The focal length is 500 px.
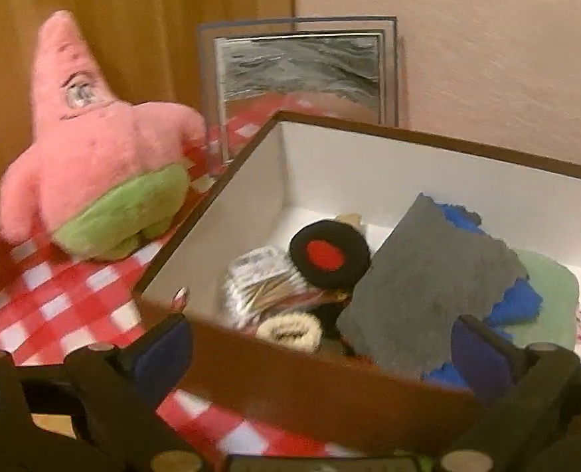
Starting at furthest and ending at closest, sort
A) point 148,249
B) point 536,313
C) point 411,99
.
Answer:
point 411,99 → point 148,249 → point 536,313

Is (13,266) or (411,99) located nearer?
(13,266)

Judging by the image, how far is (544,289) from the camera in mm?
361

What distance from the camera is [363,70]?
20.58 inches

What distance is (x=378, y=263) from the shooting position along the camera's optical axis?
415 millimetres

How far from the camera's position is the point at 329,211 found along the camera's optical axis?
1.691 feet

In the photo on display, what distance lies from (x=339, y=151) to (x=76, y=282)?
28.8cm

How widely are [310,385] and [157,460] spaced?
0.22 meters

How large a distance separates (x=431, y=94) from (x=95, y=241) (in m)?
0.40

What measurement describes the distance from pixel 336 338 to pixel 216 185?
0.507ft

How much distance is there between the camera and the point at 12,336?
1.350 ft

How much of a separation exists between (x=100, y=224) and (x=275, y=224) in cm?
17.6

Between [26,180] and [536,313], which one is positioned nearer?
[536,313]

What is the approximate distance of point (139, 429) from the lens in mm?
72

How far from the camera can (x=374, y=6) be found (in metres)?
0.54

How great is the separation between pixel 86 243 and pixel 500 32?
0.45 meters

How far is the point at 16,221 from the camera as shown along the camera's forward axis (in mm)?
411

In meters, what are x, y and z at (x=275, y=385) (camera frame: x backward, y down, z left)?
(-0.296, 0.092, 0.010)

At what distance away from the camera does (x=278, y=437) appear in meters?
0.34

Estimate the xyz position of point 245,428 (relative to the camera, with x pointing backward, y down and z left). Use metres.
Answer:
(-0.351, 0.144, 0.035)

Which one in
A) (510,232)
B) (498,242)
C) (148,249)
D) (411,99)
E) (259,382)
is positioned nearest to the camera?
(259,382)

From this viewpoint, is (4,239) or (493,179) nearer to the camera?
(493,179)

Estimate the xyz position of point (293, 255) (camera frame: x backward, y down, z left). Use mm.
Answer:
(-443, 17, -3)
